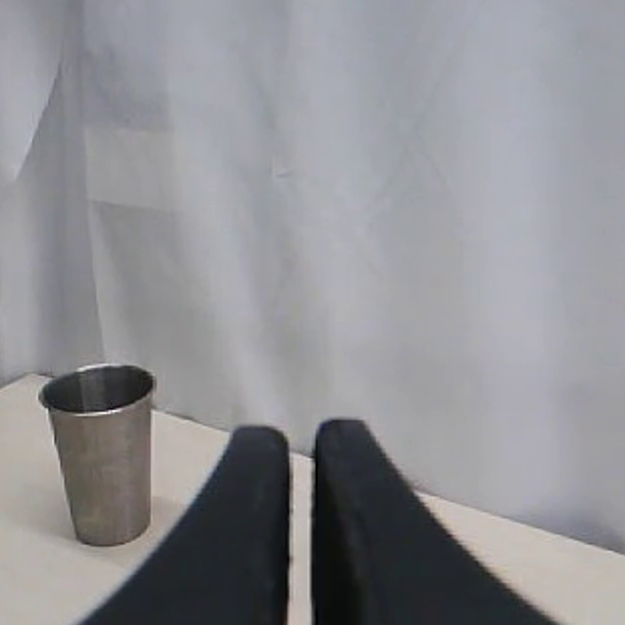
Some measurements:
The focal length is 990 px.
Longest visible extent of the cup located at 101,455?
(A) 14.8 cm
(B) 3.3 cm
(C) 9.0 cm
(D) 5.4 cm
A
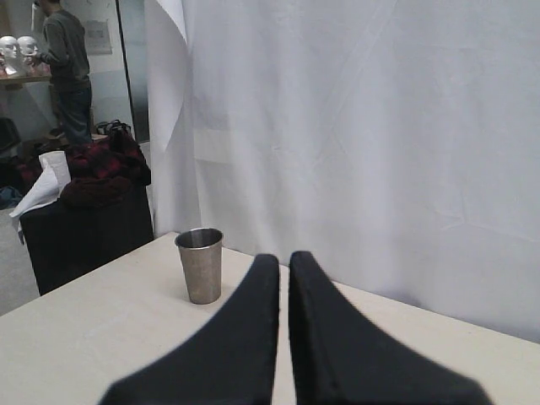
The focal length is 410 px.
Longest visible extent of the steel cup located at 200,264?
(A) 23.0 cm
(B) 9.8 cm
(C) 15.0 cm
C
